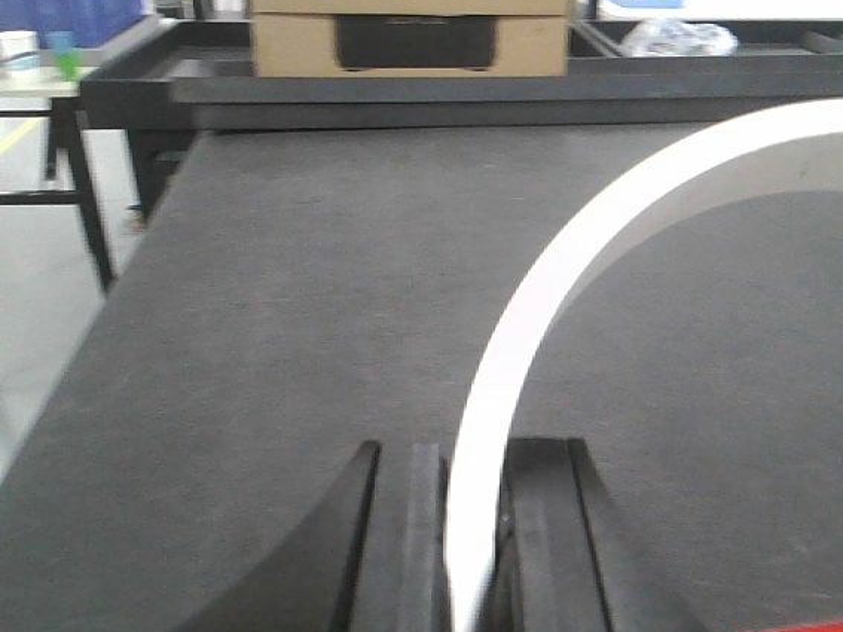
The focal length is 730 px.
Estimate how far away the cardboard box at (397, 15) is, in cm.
105.8
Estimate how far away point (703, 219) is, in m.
0.851
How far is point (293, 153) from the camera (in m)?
1.047
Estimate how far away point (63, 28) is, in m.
1.654
